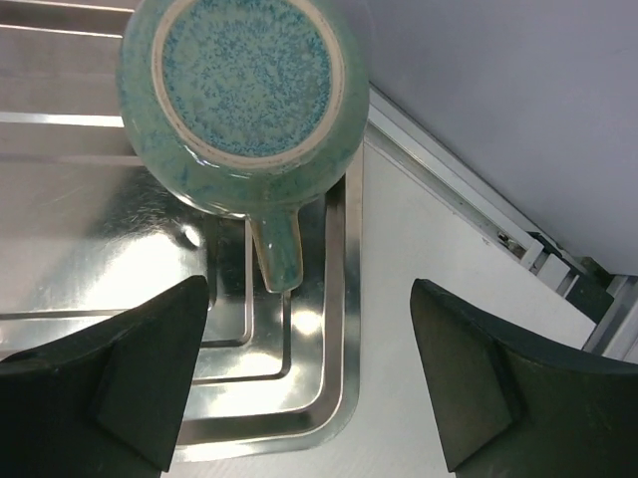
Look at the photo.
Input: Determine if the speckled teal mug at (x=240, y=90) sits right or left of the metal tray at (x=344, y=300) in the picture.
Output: left
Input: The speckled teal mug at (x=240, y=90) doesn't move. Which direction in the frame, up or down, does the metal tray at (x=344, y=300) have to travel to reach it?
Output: up
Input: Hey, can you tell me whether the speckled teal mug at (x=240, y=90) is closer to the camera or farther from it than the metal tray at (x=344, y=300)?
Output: closer
